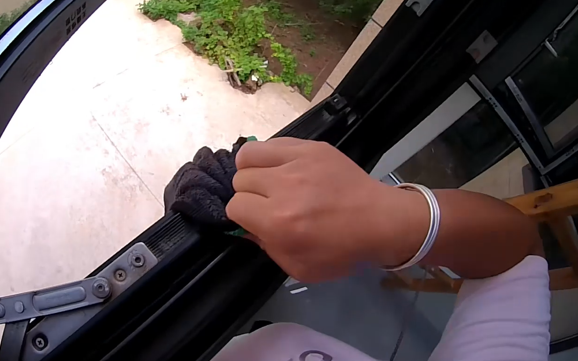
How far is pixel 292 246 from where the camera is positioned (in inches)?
6.18

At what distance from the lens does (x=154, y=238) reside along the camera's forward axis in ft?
0.646

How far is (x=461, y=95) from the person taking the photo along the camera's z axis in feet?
2.831

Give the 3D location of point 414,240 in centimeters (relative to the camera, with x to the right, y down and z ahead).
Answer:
(8.3, 4.0, 17.3)

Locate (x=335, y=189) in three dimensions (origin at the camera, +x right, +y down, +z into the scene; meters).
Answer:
(0.027, 0.005, 0.167)

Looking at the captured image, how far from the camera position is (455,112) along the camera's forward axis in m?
0.913

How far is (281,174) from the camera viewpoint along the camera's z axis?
0.171 m

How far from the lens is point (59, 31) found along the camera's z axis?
0.189 metres

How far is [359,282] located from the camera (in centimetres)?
189.7

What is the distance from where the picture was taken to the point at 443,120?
3.135 feet

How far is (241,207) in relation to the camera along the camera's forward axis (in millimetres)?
174

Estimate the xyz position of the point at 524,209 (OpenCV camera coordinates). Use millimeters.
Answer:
(506, 67, 457)
